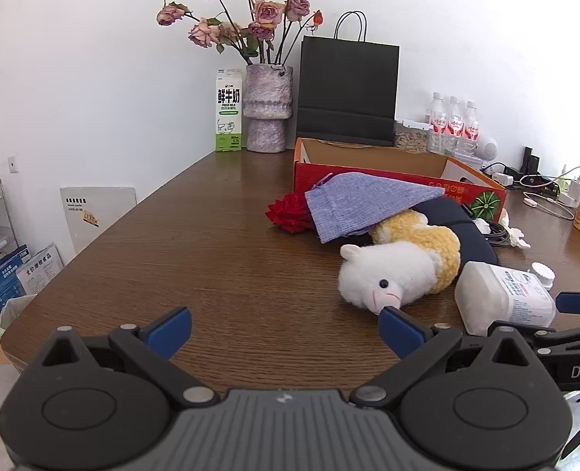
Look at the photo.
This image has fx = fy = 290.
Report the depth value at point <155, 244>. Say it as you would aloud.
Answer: Thirty-one centimetres.
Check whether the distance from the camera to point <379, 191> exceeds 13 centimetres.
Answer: Yep.
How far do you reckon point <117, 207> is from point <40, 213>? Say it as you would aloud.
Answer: Fifty-five centimetres.
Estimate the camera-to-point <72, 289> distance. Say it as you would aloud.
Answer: Twenty-two centimetres.
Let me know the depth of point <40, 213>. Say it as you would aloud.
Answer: One hundred five centimetres.
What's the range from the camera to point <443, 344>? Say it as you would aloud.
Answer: Eight centimetres.
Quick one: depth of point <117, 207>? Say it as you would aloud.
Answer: One hundred centimetres.
